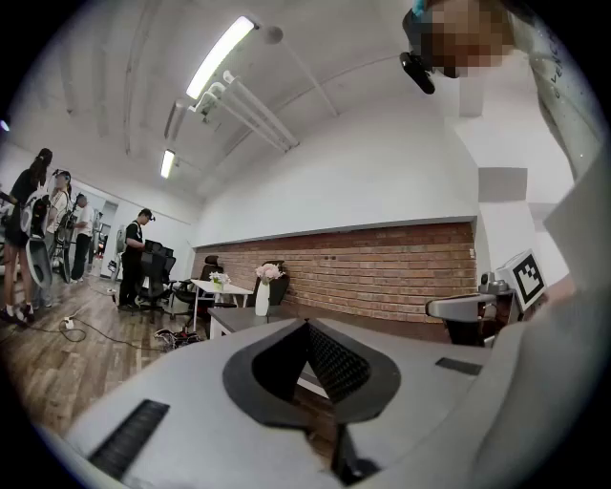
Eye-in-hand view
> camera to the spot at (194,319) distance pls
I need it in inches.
The depth is 64.9 in.
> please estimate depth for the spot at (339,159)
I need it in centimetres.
Looks like 133.5 cm.
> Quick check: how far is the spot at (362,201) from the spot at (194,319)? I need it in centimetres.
I get 261.3 cm.
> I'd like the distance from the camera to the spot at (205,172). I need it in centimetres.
294.9 cm, roughly.
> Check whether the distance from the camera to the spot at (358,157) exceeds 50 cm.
Yes.
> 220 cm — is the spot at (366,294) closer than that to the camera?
Yes.
